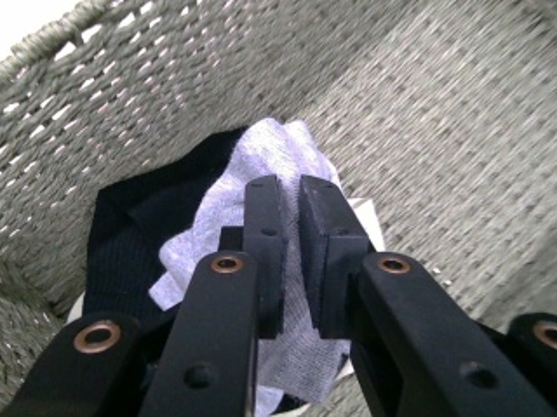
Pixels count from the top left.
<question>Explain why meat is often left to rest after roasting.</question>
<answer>Resting helps the meat hold on to its juices when it is cut.</answer>
<question>closer to camera: the surface at (174, 98) or the surface at (134, 44)?</question>
<answer>That would be the surface at (134, 44).</answer>
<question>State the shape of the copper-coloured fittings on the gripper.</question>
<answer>Round, like rings</answer>
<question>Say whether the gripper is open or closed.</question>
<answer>The gripper is nearly closed, with only a narrow gap between its fingertips.</answer>
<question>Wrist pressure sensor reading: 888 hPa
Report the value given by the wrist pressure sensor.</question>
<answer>888 hPa</answer>
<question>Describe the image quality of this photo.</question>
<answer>The photo is slightly soft and grainy, but the main objects are easy to make out.</answer>
